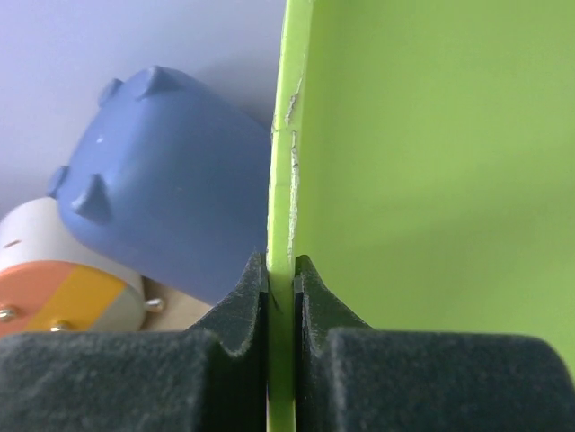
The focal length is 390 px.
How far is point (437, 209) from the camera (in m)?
0.166
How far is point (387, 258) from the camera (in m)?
0.163
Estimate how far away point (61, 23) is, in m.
0.414
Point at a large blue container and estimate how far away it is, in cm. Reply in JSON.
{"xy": [159, 189], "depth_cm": 32.1}
